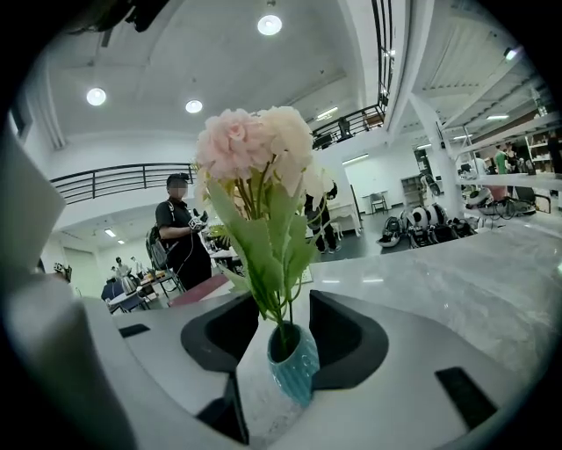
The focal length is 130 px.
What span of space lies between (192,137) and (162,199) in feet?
9.962

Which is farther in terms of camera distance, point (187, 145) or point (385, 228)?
point (187, 145)

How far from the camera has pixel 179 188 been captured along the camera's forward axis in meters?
1.023

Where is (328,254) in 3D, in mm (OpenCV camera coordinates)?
(829, 523, 2377)

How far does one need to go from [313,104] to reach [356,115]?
9.175 feet

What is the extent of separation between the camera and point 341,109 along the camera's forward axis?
541.5 centimetres

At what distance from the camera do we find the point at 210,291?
0.345 metres

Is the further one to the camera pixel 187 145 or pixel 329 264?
pixel 187 145

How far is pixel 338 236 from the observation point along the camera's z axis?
2.928 metres

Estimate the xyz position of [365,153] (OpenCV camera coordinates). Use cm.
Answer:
(317.0, -285.4, 430.9)

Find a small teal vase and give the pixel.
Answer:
(294, 362)

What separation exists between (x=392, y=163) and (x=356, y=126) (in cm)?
198.5

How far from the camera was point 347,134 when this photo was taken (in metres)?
4.000

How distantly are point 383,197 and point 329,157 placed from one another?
2644 mm

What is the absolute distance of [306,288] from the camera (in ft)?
1.141

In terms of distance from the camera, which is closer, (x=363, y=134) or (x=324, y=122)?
(x=363, y=134)

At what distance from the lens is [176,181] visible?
1.001 metres

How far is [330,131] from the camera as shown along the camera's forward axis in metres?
4.348
